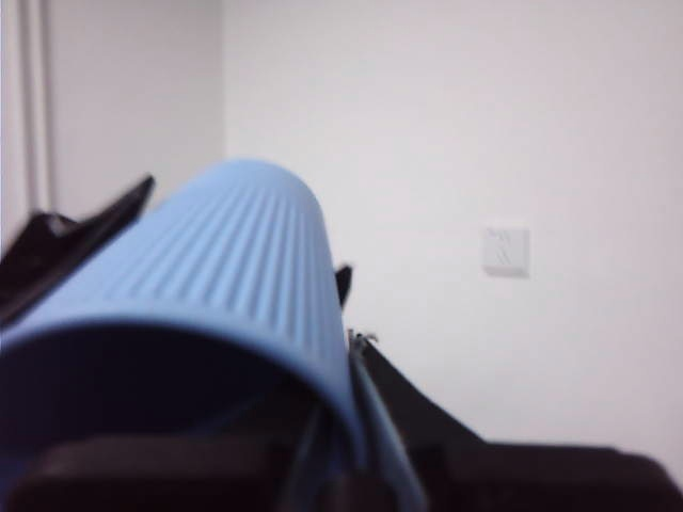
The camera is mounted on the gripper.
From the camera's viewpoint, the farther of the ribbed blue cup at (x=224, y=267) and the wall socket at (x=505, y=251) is the wall socket.
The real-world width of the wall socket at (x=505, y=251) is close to 9 centimeters.
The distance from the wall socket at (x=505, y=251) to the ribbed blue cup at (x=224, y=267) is 88 centimeters.
